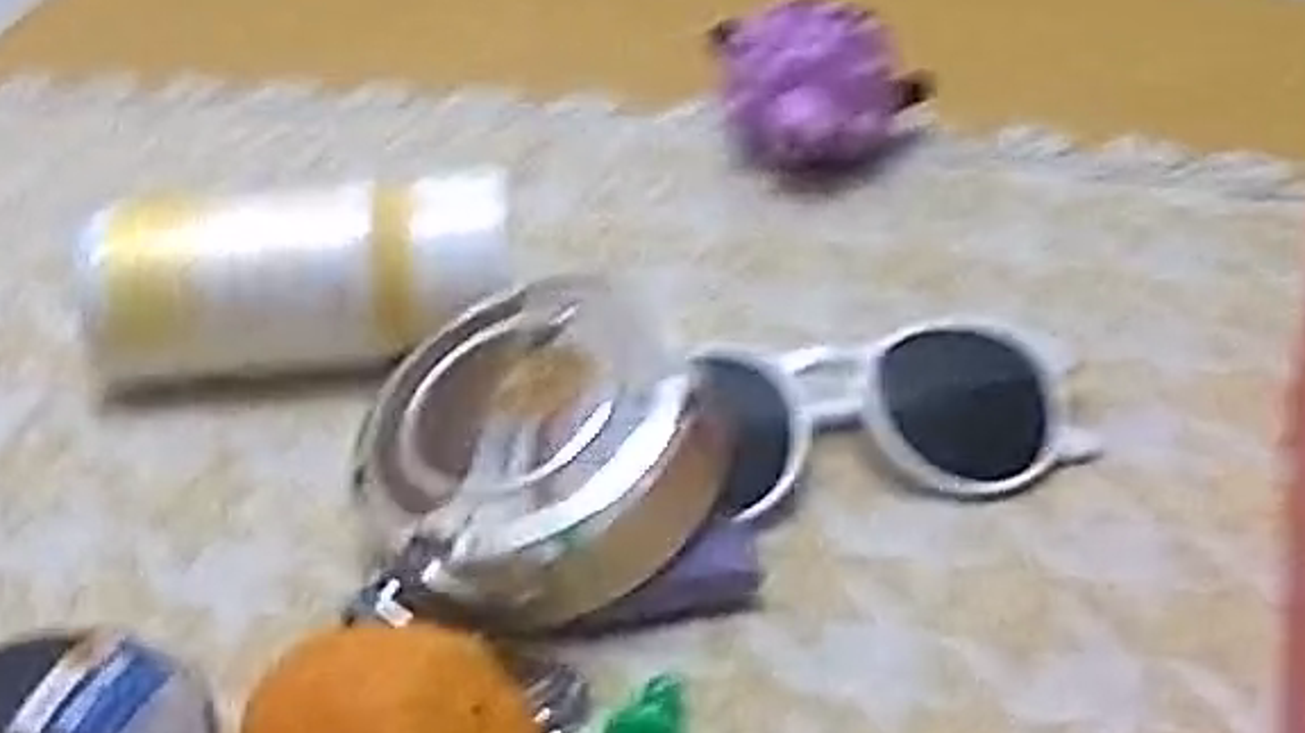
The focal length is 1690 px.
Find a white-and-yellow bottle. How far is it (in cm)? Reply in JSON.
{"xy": [284, 275], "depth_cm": 38.5}
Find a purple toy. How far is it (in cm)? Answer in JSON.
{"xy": [806, 80], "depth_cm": 47.2}
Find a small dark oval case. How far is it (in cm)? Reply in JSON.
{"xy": [94, 718], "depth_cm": 29.7}
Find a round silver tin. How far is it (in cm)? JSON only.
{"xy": [548, 436], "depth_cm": 33.3}
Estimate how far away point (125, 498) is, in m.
0.37
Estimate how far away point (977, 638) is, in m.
0.34
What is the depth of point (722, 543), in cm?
34.5
